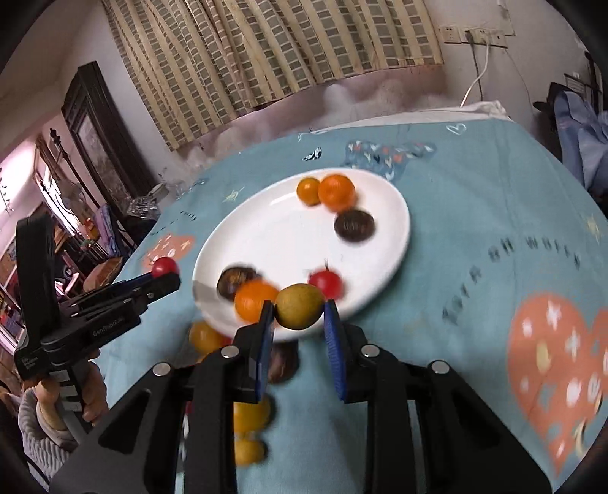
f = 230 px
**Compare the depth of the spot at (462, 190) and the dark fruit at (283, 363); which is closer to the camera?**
the dark fruit at (283, 363)

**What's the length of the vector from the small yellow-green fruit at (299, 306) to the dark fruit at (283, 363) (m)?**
0.075m

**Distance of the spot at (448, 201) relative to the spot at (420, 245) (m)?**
0.062m

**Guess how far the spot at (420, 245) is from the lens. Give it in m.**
0.202m

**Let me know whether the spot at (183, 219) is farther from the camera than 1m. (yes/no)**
no

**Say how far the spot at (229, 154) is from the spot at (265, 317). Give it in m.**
1.313m

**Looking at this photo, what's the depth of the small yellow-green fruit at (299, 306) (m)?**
0.121m

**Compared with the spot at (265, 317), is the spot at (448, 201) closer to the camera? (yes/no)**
no

